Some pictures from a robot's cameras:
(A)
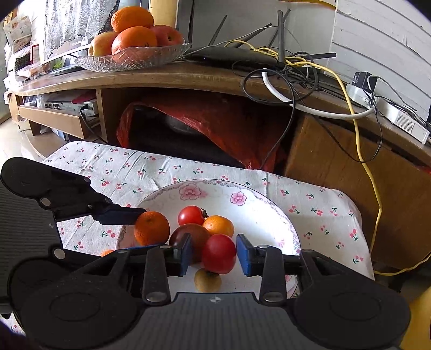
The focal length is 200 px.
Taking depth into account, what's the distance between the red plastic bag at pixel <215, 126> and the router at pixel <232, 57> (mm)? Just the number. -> 146
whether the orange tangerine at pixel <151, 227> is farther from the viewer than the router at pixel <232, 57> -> No
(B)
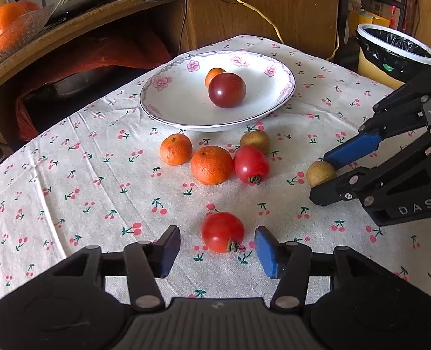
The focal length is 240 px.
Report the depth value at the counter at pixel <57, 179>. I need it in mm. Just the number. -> 220
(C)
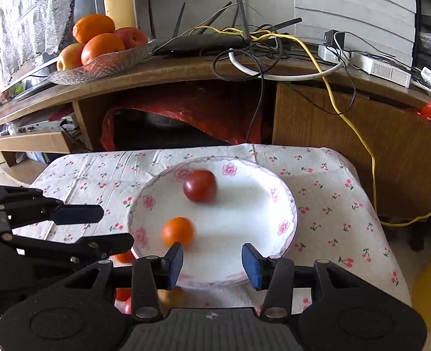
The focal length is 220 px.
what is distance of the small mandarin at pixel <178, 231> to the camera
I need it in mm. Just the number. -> 209
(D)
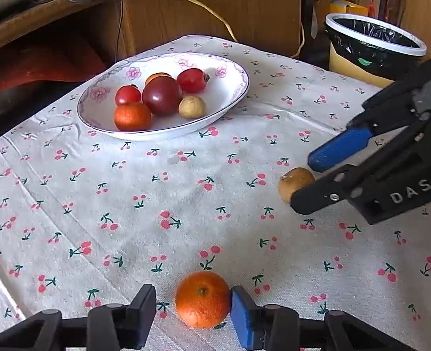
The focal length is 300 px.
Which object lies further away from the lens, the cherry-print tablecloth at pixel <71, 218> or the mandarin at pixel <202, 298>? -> cherry-print tablecloth
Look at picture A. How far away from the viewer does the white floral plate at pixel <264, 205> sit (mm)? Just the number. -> 226
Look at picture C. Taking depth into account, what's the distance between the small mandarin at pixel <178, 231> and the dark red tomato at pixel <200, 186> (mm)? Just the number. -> 61
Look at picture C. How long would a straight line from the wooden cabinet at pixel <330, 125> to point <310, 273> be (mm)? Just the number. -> 298
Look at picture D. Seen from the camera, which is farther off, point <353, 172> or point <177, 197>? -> point <177, 197>
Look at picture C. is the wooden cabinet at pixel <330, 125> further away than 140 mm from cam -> Yes
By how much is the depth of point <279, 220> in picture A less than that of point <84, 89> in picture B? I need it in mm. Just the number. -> 177
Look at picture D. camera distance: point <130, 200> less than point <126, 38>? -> Yes
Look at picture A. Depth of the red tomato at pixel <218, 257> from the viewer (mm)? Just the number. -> 131
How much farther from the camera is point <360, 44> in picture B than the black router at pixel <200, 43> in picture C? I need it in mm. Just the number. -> 82
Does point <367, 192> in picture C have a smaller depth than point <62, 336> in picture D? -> No
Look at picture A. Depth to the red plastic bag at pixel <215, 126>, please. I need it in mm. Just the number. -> 349
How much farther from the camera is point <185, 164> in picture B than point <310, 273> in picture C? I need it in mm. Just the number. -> 138
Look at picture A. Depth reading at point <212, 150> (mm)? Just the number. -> 386
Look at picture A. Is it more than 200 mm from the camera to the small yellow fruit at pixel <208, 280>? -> No
